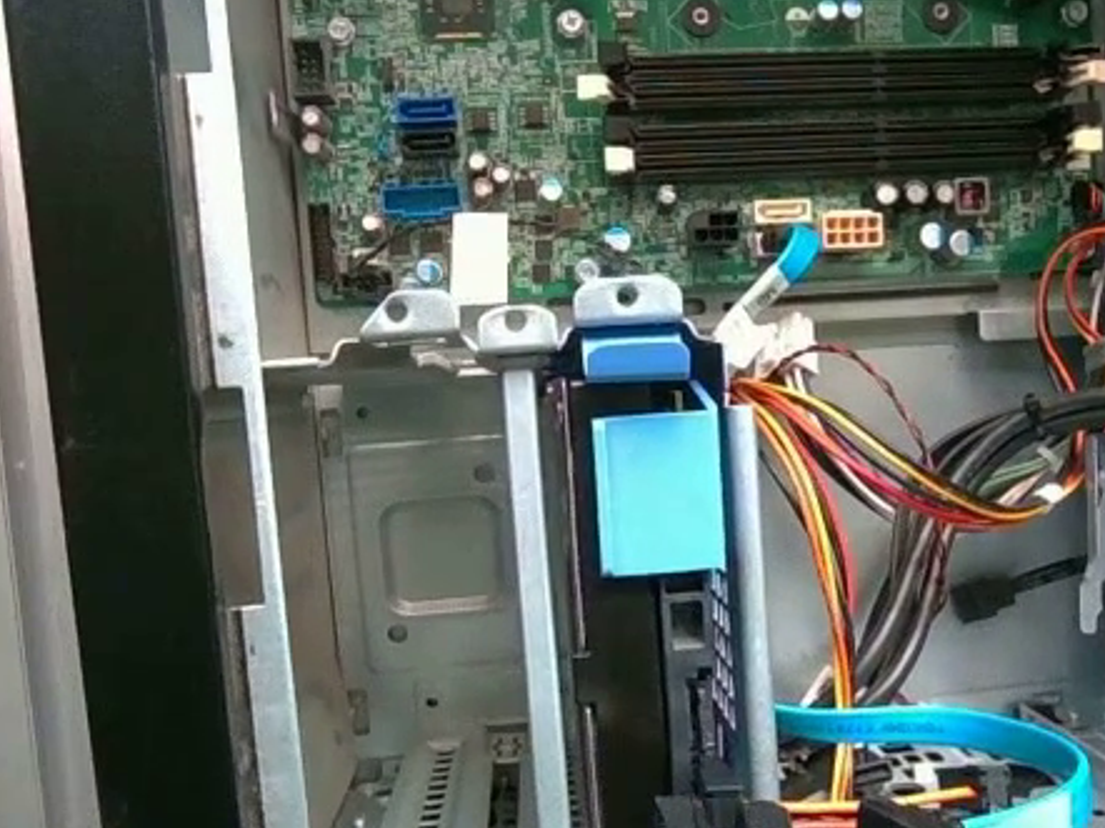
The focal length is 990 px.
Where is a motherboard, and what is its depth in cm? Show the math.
Location: (573, 66)
Edge pixels: (291, 79), (1096, 64)
Apparent size = √((1096 - 291)² + (79 - 64)²) = 805 px
Real size ≈ 23.3 cm
Depth = focal length × real size / apparent size = 990 × 23.3 / 805 = 28.7 cm
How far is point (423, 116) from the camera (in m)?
0.281
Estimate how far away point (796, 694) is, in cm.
32.5
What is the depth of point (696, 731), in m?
0.169
